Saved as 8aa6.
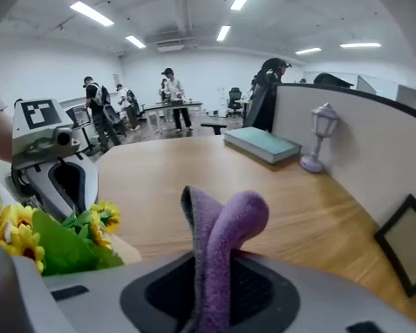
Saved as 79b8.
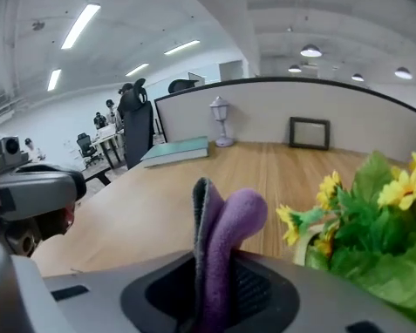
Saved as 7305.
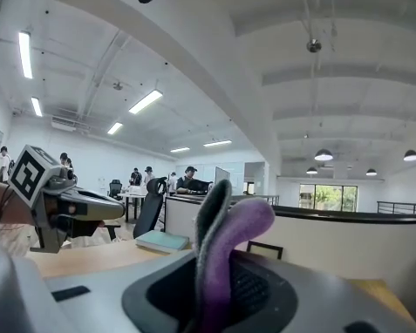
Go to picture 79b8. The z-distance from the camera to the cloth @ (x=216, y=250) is 8 cm.
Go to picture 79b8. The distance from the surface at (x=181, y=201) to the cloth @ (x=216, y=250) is 20 cm.
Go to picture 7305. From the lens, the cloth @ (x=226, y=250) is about 8 cm away.
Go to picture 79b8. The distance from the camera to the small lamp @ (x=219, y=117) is 48 cm.
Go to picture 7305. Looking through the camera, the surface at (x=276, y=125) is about 402 cm away.
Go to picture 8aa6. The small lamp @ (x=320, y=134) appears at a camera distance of 28 cm.
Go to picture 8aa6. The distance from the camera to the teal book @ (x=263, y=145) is 40 cm.
